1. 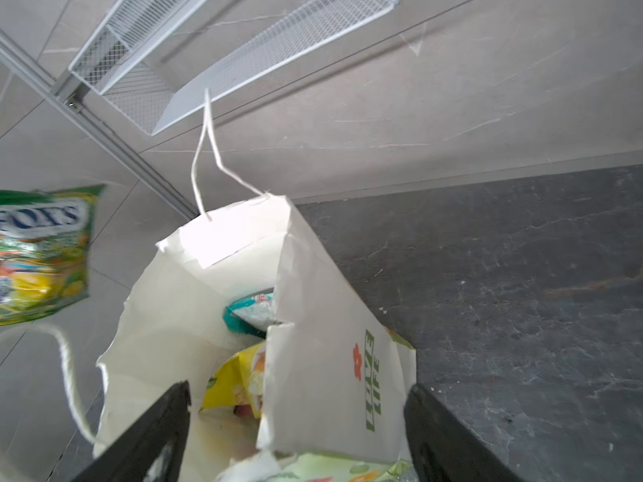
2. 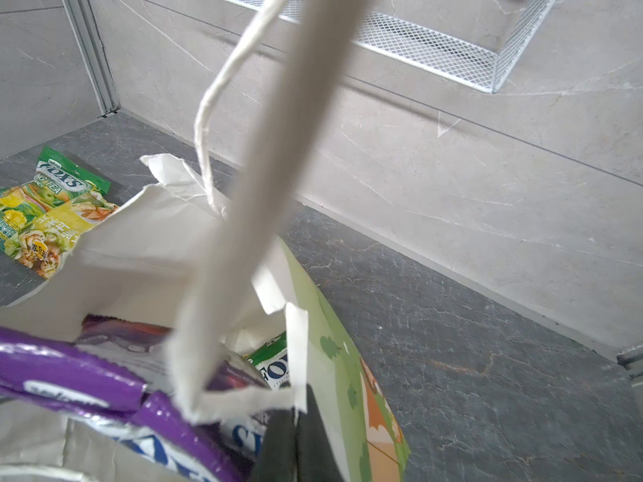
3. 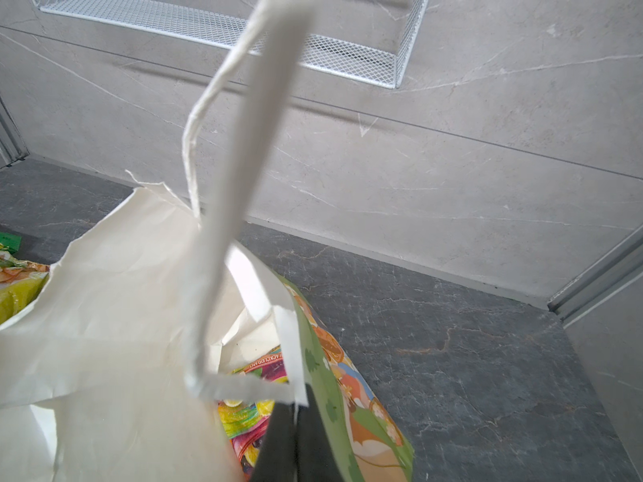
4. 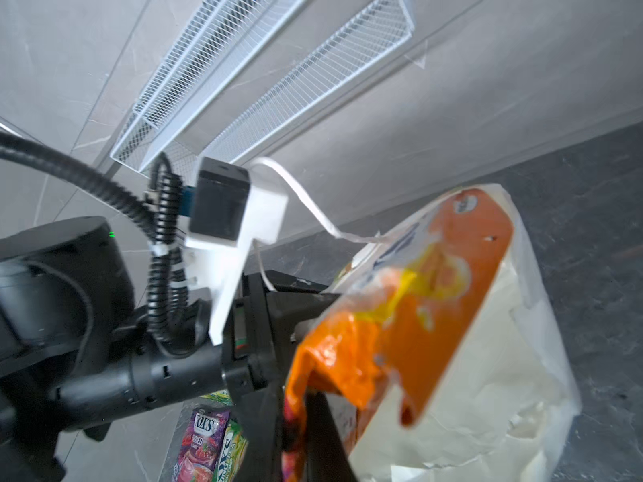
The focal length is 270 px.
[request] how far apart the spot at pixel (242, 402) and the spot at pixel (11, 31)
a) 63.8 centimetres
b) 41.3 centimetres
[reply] a
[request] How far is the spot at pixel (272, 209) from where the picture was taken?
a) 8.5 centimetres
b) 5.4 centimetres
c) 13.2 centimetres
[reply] c
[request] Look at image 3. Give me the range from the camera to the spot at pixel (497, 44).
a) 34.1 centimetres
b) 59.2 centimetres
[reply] a
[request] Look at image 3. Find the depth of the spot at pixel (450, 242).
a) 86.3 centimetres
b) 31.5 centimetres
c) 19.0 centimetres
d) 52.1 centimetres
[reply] d
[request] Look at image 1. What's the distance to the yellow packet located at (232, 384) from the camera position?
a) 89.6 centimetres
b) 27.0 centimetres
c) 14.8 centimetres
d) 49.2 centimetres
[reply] b
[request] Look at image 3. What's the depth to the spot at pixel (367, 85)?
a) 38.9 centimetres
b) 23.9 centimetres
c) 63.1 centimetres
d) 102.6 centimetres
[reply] a
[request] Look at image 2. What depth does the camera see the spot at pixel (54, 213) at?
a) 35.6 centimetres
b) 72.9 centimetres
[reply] a
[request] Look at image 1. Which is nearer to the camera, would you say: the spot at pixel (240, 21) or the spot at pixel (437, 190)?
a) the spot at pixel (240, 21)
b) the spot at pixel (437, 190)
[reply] a
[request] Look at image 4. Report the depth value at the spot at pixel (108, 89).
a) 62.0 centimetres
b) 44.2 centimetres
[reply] b
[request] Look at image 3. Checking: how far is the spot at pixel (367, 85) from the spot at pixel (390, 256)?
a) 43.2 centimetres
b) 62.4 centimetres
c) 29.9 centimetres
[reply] c
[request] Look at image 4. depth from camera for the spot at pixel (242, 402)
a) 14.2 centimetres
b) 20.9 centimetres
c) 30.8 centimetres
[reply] a
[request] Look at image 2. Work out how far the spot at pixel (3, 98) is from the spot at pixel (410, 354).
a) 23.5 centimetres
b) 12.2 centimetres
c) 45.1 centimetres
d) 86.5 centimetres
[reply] d
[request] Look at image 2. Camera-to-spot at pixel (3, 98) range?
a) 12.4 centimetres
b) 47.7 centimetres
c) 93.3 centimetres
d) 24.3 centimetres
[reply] b
